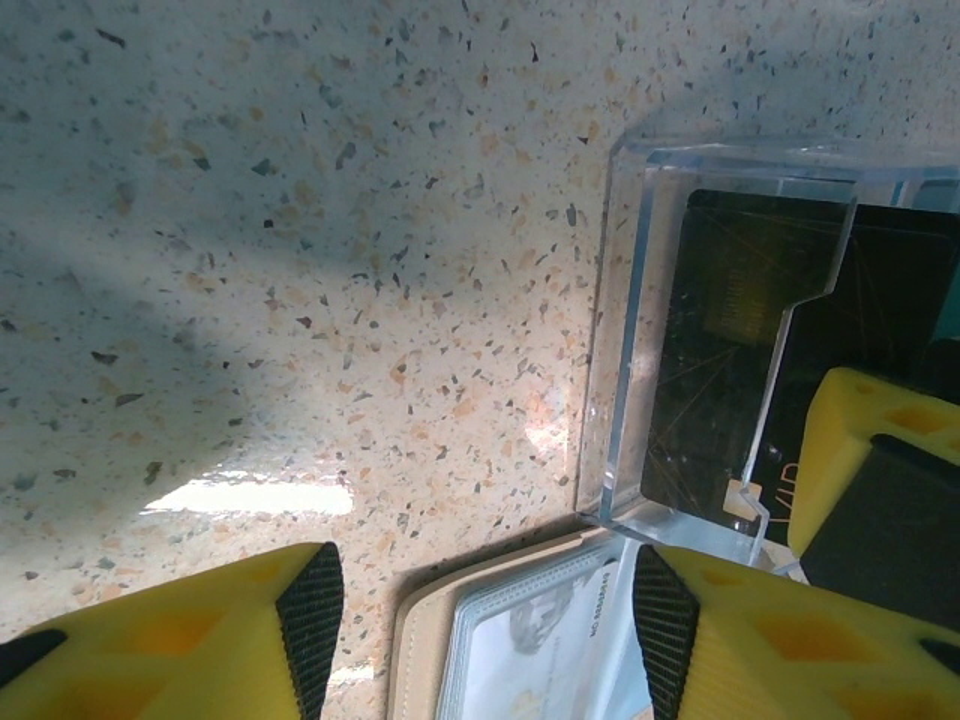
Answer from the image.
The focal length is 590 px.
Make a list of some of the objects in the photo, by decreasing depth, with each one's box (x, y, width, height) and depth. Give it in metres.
- beige card holder: [387, 528, 221, 192], 0.147 m
- clear plastic box: [578, 135, 382, 429], 0.141 m
- black card: [640, 190, 208, 336], 0.136 m

